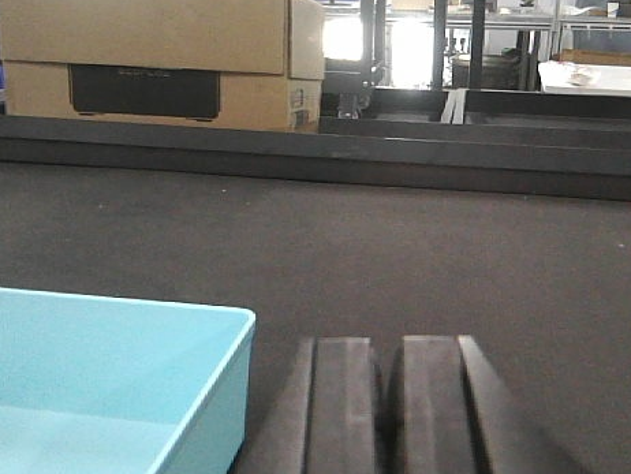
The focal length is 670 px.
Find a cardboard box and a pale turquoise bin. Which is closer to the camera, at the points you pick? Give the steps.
Cardboard box: pixel (161, 52), depth: about 106.0 cm
Pale turquoise bin: pixel (96, 410), depth: about 51.8 cm
Depths: 51.8 < 106.0
Closer to the camera: pale turquoise bin
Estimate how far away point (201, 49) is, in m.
1.053
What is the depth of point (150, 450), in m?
0.479
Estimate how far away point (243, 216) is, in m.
0.924
